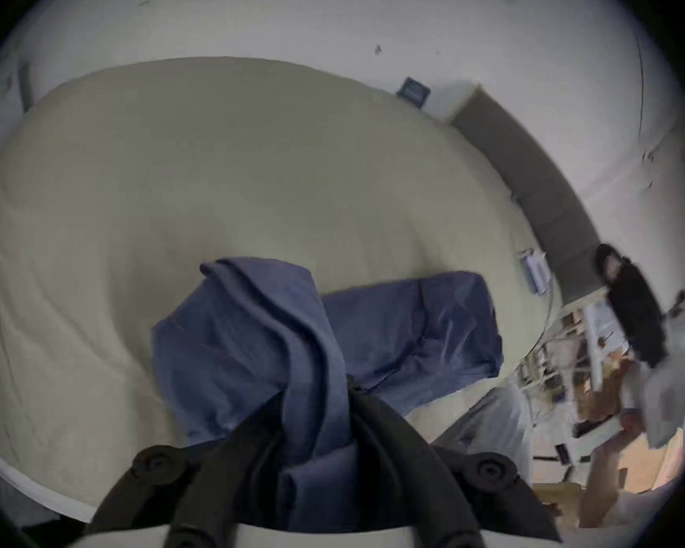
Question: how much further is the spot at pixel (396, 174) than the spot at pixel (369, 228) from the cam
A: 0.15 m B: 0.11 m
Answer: B: 0.11 m

